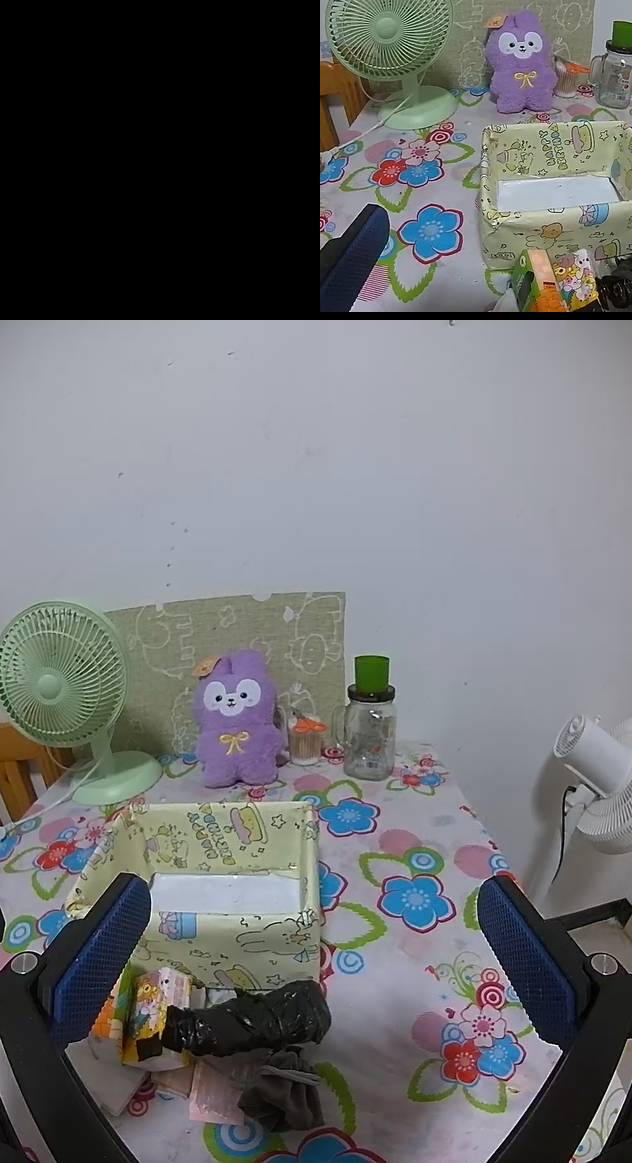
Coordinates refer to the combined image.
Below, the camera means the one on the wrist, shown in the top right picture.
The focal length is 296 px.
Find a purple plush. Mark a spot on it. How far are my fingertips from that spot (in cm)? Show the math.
Where the fingertips would meet: at (510, 198), depth ≈ 13.1 cm
Purple plush: at (520, 70), depth ≈ 57.8 cm
Forward = object depth − fingertip depth = 57.8 − 13.1 = 44.7 cm
Right of the fingertips ≈ 2.1 cm
Down from the fingertips ≈ -13.7 cm
Distance = √(forward² + right² + down²) = √(44.7² + 2.1² + (-13.7)²) = 46.8 cm
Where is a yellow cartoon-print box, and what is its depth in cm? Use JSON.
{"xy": [575, 226], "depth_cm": 25.2}
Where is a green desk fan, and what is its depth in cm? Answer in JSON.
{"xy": [393, 41], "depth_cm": 42.2}
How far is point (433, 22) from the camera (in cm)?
43.5
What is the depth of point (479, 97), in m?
0.667
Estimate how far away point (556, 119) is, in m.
0.580
